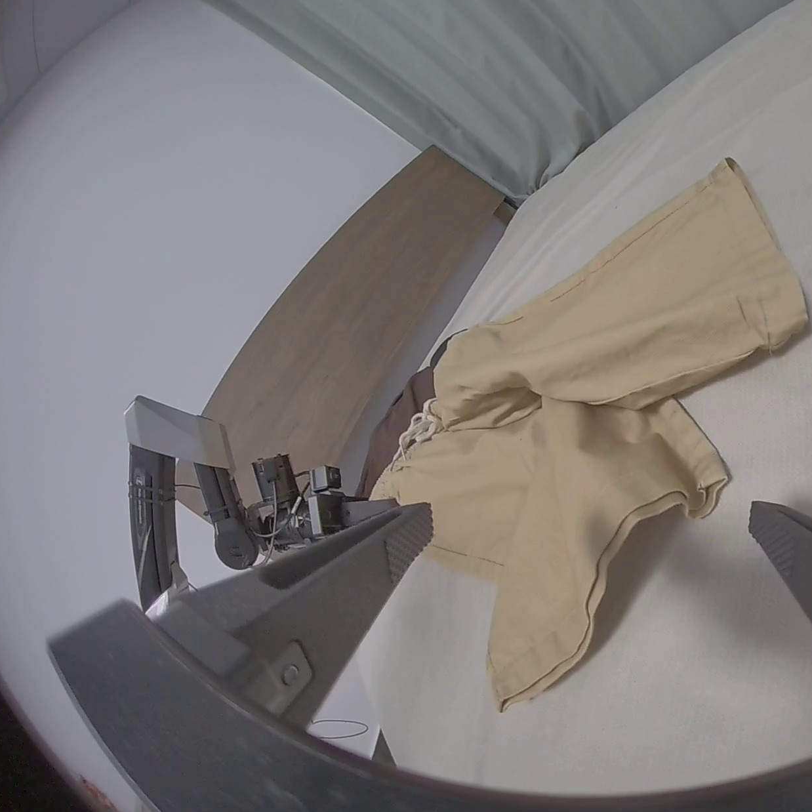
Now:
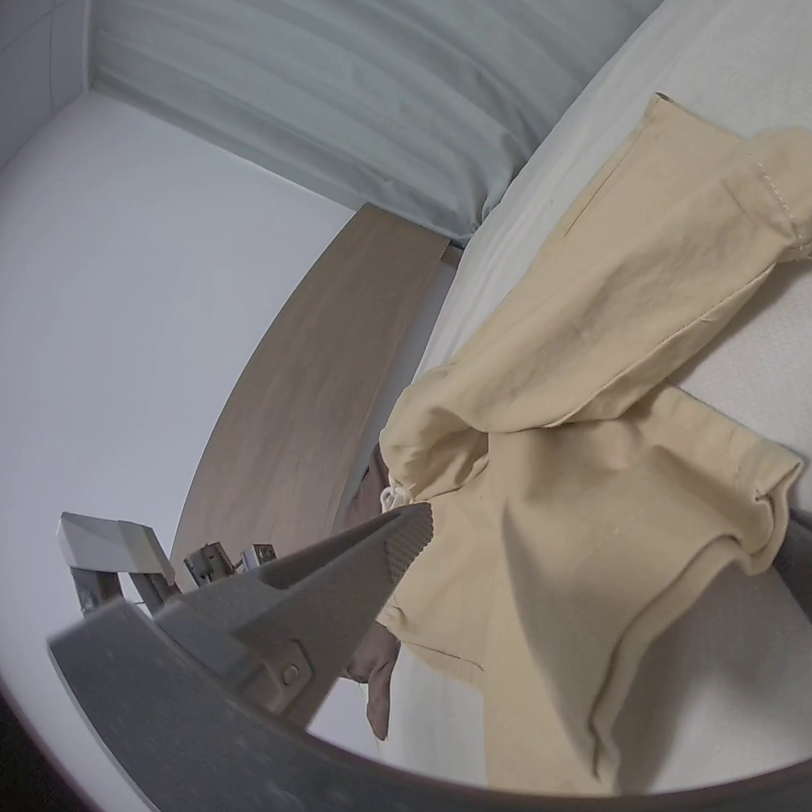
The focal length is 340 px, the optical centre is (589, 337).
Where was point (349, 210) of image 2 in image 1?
[414, 149]
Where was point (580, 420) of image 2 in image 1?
[613, 404]
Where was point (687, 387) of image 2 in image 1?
[684, 403]
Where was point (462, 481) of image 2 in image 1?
[499, 422]
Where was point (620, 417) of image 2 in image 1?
[639, 410]
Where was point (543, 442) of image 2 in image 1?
[585, 412]
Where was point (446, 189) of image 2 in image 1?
[511, 149]
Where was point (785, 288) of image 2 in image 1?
[759, 363]
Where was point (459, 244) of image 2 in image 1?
[513, 202]
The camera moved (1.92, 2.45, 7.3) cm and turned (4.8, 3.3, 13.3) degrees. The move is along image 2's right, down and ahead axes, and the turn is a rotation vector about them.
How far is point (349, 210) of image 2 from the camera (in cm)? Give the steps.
Same point in image 1: (414, 149)
Lens distortion: too large to triangulate
Depth by eye ≈ 118.2 cm
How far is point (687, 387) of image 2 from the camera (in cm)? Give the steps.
Same point in image 1: (684, 403)
Lens distortion: small
Without the rotation = (684, 403) rotated by (-4.8, -3.3, -13.3) degrees = (681, 410)
Shift in y = 410 - 387 = 23 px
Pixels from centre = 410 - 337 = 73 px
Depth = (focal length · move down - pixels from centre · move ahead) / shift = (340 · 2.45 - 73 · 7.3) / 23 = (833 - 532.9) / 23 = 300.1 / 23 = 13.0 cm
